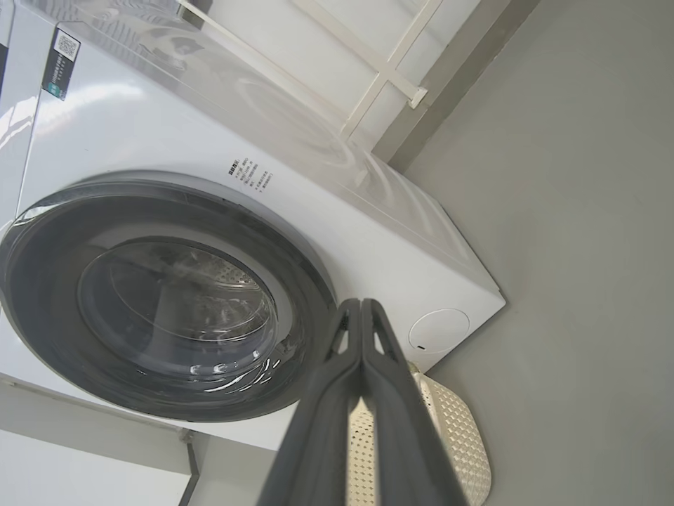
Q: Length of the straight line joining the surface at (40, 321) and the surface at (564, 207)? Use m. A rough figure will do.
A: 0.81 m.
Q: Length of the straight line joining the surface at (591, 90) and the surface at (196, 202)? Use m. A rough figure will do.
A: 0.72 m.
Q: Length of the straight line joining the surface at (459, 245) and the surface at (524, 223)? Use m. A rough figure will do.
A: 0.13 m.
